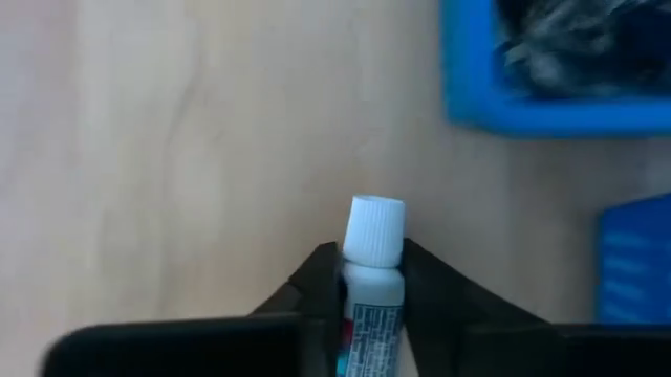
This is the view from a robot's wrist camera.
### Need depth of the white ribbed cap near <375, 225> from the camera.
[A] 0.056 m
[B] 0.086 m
B

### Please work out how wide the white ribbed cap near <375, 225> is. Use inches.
0.6 in

